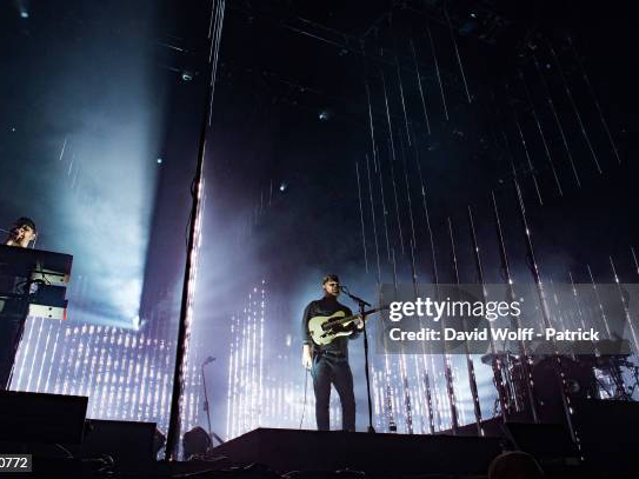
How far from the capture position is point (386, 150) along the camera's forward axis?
10688 mm

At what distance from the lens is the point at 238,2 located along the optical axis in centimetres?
771

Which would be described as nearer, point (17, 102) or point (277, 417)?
point (17, 102)

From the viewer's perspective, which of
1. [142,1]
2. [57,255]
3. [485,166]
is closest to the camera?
[57,255]

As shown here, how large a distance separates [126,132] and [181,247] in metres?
4.60

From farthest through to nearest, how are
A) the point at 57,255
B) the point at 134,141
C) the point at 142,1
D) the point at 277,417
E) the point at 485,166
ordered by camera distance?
1. the point at 277,417
2. the point at 485,166
3. the point at 134,141
4. the point at 142,1
5. the point at 57,255

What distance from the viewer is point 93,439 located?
2.87m

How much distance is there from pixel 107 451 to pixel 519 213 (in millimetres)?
10401

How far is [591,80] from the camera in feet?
26.8

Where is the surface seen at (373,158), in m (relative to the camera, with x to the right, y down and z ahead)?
(1.40, -2.11, 10.89)

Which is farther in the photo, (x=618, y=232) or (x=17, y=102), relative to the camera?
(x=618, y=232)

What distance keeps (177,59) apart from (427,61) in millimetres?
5293

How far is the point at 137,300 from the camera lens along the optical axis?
47.5 feet

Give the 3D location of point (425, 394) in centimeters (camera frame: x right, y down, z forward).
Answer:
(225, 331, 893)

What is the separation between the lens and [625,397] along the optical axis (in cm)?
1035

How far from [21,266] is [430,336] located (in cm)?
788

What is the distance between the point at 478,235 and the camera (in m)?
10.9

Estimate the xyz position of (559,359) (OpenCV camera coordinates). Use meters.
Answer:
(4.44, 2.22, 7.83)

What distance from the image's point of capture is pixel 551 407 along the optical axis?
22.5 feet

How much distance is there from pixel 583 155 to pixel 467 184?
253 cm

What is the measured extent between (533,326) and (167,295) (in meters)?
16.4

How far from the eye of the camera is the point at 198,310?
1996 cm

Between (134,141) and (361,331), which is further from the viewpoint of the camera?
(134,141)
